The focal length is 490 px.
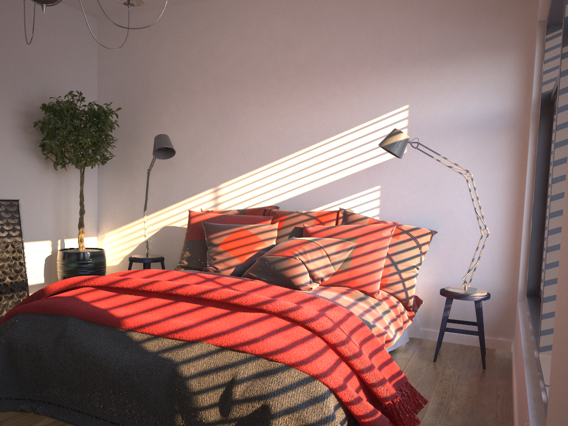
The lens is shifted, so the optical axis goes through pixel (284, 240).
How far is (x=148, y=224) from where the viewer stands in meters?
5.06

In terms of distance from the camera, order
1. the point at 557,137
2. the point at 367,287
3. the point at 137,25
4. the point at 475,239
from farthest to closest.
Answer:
the point at 137,25 → the point at 475,239 → the point at 367,287 → the point at 557,137

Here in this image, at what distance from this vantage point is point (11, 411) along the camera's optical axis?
96.3 inches

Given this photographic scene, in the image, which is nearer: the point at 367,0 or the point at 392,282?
the point at 392,282

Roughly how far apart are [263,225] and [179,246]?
1318 millimetres

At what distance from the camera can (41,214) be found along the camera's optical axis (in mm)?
4691

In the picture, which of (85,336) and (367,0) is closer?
(85,336)

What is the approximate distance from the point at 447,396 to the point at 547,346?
0.88 meters

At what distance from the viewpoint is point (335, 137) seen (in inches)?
164

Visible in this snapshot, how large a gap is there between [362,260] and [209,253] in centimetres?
117

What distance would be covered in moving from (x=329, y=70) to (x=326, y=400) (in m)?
3.07

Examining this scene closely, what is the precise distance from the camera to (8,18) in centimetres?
426

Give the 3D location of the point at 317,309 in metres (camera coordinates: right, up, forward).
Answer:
(0.17, -0.35, 2.47)

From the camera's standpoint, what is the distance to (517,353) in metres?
2.94

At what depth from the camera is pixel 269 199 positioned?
4.47 metres

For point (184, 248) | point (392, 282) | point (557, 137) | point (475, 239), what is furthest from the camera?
point (184, 248)

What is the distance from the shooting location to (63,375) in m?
2.38

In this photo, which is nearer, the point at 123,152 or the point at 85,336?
the point at 85,336

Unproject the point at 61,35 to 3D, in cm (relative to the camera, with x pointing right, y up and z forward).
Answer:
(-216, 198, 477)

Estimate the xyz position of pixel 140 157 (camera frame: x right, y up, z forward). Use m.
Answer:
(-1.47, 0.84, 5.05)

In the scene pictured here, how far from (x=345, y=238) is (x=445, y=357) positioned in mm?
1109

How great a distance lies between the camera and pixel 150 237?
16.6 ft

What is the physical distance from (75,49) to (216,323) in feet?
12.9
